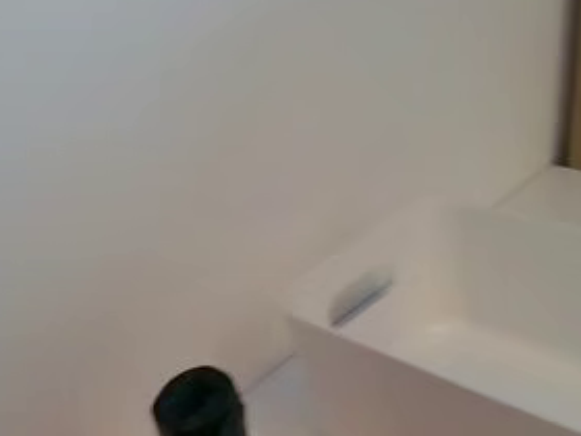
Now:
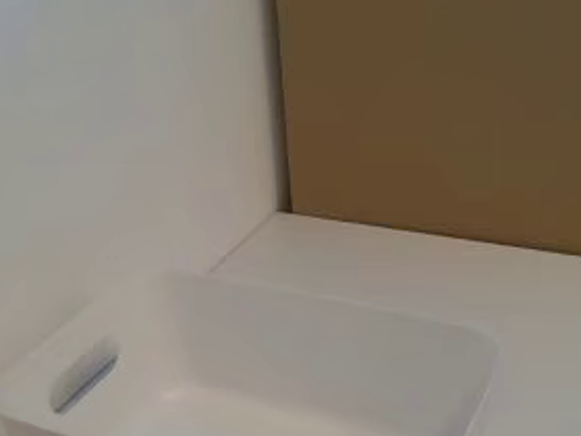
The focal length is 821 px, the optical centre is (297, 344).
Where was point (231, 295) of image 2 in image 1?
[515, 232]
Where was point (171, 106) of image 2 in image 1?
[465, 42]
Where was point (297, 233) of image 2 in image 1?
[572, 187]
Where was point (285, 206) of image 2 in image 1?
[561, 159]
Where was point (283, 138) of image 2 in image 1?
[567, 87]
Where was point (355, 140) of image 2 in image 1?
out of view
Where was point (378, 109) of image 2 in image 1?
out of view
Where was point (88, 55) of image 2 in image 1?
out of view
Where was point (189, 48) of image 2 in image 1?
out of view
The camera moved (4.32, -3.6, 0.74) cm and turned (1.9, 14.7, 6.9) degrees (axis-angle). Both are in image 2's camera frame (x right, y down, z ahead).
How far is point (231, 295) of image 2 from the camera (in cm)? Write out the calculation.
Match in image 1: (515, 232)
Lens distortion: small
Corrected for the turn = (515, 232) rotated by (-1.9, -14.7, -6.9) degrees = (287, 251)
Shift in x = 287 - 231 = 56 px
Pixels from centre = 287 - 297 = -10 px
Depth = (focal length · move right - pixels from centre · move ahead) / shift = (821 · 4.32 - (-10) · 0.74) / 56 = (3546.72 - (-7.4)) / 56 = 3554.12 / 56 = 63.5 cm
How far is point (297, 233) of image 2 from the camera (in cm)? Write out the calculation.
Match in image 1: (572, 187)
Lens distortion: small
Corrected for the turn = (572, 187) rotated by (-1.9, -14.7, -6.9) degrees = (334, 204)
Shift in x = 334 - 297 = 37 px
Pixels from centre = 334 - 297 = 37 px
Depth = (focal length · move right - pixels from centre · move ahead) / shift = (821 · 4.32 - 37 · 0.74) / 37 = (3546.72 - 27.38) / 37 = 3519.34 / 37 = 95.1 cm
